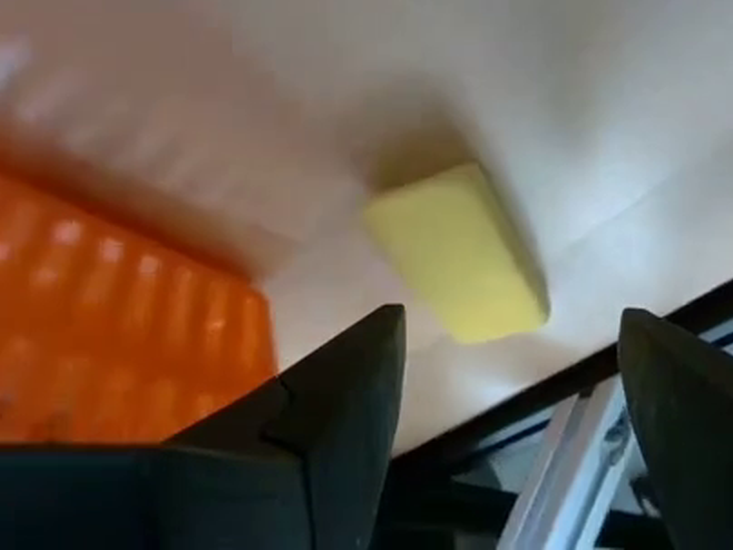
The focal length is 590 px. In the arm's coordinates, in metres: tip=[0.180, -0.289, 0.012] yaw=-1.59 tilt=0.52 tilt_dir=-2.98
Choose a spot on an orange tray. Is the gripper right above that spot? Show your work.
Orange tray: at (60, 333)
Where the gripper would land: (497, 265)
Offset right in the picture ≈ -0.071 m
Offset up in the picture ≈ 0.017 m (measured parallel to the ground, though from here the point appears below the landing spot)
Picture right, in the arm's axes = (cos(yaw), sin(yaw)) = (cos(-1.59), sin(-1.59)) = (-0.019, -1.000)
Picture up, in the arm's axes = (-sin(yaw), cos(yaw)) = (1.000, -0.019)
Move = offset right × picture right + offset up × picture up = -0.071 × (-0.019, -1.000) + 0.017 × (1.000, -0.019) = (0.018, 0.071) m
Goal = tip + move = (0.180, -0.289) + (0.018, 0.071) = (0.198, -0.218) m
Distance to move = √(0.018² + 0.071²) = 0.073 m
Lined up (within 0.02 m)? 0.073 ≥ 0.02, so no
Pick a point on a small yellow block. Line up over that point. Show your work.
Small yellow block: at (439, 225)
Where the gripper would land: (497, 265)
Offset right in the picture ≈ -0.011 m
Offset up in the picture ≈ 0.012 m
Picture right, in the arm's axes = (cos(yaw), sin(yaw)) = (cos(-1.59), sin(-1.59)) = (-0.019, -1.000)
Picture up, in the arm's axes = (-sin(yaw), cos(yaw)) = (1.000, -0.019)
Move = offset right × picture right + offset up × picture up = -0.011 × (-0.019, -1.000) + 0.012 × (1.000, -0.019) = (0.012, 0.011) m
Goal = tip + move = (0.180, -0.289) + (0.012, 0.011) = (0.192, -0.278) m
Distance to move = √(0.012² + 0.011²) = 0.016 m
Lined up before the move (within 0.02 m)? 0.016 < 0.02, so yes
